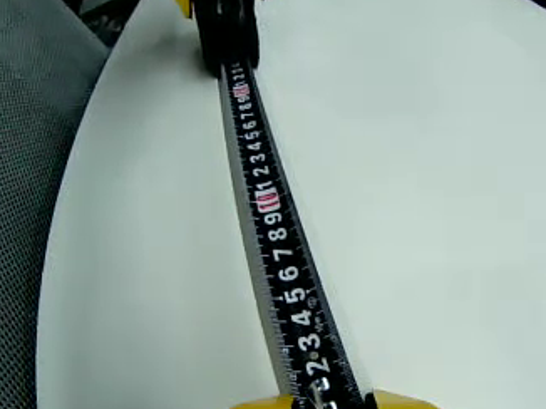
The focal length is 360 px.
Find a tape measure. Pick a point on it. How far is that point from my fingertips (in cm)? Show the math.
Where the fingertips would meet: at (332, 392), depth ~ 12.5 cm
Tape measure: at (312, 366), depth ~ 12.3 cm
Forward = object depth - fingertip depth = 12.3 - 12.5 = -0.2 cm
Right of the fingertips ~ -0.8 cm
Down from the fingertips ~ -1.2 cm
Straight-line distance = sqrt(forward**2 + right**2 + down**2) = sqrt((-0.2)**2 + (-0.8)**2 + (-1.2)**2) = 1.5 cm
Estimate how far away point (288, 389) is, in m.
0.121
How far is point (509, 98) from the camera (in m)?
0.231
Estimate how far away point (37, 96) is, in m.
0.214
